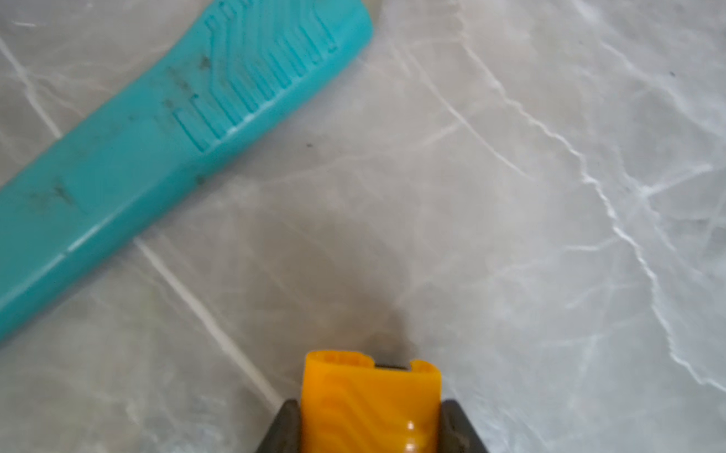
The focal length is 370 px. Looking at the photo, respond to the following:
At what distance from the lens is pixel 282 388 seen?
0.10 m

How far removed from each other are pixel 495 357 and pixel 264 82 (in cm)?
9.8

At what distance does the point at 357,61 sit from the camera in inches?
4.31

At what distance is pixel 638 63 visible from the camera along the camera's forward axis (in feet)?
0.40

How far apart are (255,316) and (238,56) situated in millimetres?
64

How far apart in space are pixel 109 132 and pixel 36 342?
5.5cm

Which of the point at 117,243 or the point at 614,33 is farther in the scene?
the point at 614,33

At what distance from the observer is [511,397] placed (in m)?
0.11

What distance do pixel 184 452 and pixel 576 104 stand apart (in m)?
0.15

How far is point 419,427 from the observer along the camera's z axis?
0.274 feet

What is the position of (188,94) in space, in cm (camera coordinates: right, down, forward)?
(-4.2, -3.0, 9.0)

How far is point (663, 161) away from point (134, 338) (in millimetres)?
169

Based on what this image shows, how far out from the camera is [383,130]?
4.33 inches

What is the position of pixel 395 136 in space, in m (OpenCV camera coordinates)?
(0.010, -0.026, 0.110)

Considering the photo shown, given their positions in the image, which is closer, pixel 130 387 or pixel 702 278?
pixel 130 387

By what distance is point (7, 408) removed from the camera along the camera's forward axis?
0.10m

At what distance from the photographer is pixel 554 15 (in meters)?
0.12

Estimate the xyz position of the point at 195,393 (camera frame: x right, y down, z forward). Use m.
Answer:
(-0.045, 0.042, 0.102)

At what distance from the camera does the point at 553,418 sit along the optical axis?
115 mm

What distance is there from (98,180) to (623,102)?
0.508 ft
